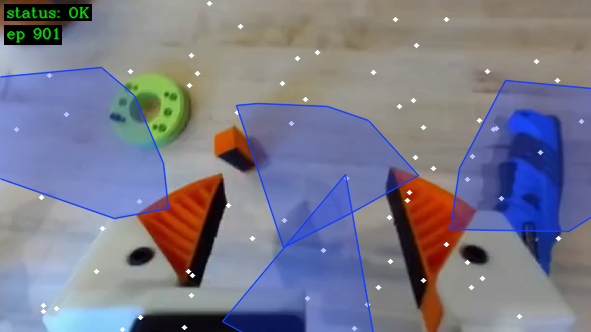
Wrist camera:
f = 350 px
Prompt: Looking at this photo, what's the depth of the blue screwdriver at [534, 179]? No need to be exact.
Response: ~31 cm.

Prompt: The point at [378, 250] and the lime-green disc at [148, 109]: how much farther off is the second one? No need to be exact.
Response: ~6 cm.

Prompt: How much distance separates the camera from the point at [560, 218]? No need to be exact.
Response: ~34 cm.

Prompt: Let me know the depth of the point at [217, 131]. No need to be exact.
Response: ~40 cm.

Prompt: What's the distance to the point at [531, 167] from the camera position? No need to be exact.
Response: ~32 cm.

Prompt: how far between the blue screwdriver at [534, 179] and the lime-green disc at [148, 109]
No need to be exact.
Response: ~41 cm.

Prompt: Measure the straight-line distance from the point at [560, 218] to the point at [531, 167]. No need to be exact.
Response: ~7 cm.

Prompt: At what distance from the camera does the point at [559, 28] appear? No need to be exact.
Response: ~38 cm.

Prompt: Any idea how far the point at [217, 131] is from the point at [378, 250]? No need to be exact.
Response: ~22 cm.

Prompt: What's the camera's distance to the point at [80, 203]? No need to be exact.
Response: ~41 cm.

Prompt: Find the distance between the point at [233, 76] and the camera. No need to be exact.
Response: ~41 cm.

